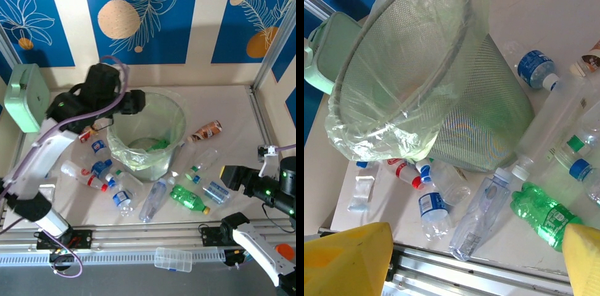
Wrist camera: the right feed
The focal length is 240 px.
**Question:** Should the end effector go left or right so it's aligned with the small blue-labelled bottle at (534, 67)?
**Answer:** right

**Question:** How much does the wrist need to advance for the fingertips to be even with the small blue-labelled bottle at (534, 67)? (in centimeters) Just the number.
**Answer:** 42.0

